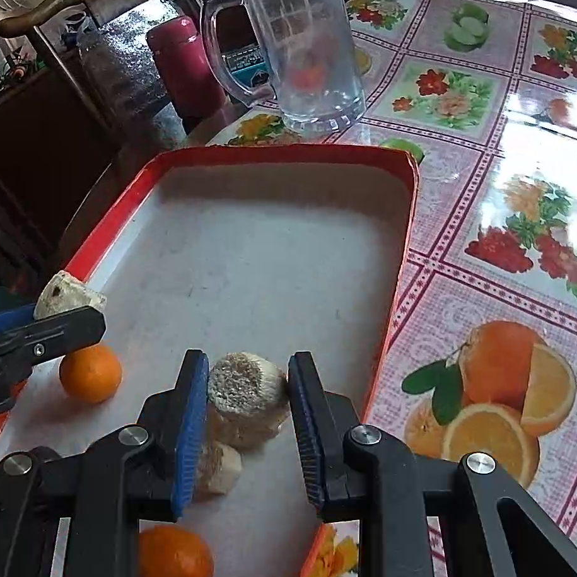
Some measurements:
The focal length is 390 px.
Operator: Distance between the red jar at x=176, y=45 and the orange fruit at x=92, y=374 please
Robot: about 39.6 cm
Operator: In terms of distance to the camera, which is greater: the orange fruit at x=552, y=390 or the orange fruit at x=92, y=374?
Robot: the orange fruit at x=92, y=374
